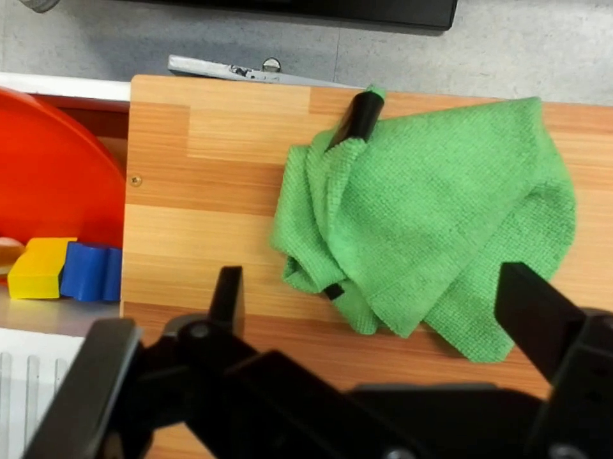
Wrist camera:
Estimate the distance from the camera to the red oval dish at pixel column 0, row 172.
Answer: 340 millimetres
Estimate depth: the point at column 77, row 240.
Answer: 369 millimetres
Depth to the point at column 464, row 195, please.
Answer: 251 millimetres
For this image, determine the depth of the point at column 425, row 421.
Answer: 87 millimetres
Quick check: how far is the point at column 73, row 146 from the red oval dish at pixel column 0, row 172?
Answer: 70 millimetres
From where the camera stands, is the point at column 261, row 270 or the point at column 94, row 228 closer?
Answer: the point at column 261, row 270
Quick one: the point at column 444, row 146 or the point at column 73, row 146, which is farther out from the camera?
Answer: the point at column 73, row 146
